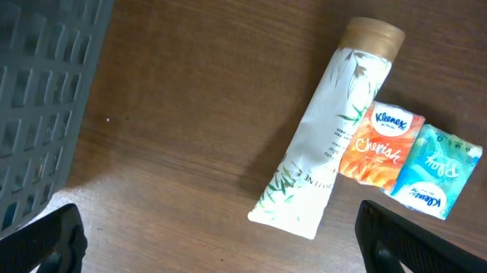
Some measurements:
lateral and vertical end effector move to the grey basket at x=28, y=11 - 12.0 centimeters to the left; 5.7 centimeters up
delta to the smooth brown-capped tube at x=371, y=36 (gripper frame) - 12.7 centimeters to the right; 3.3 centimeters up; 16.8 centimeters forward
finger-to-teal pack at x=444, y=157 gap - 25.0 centimeters
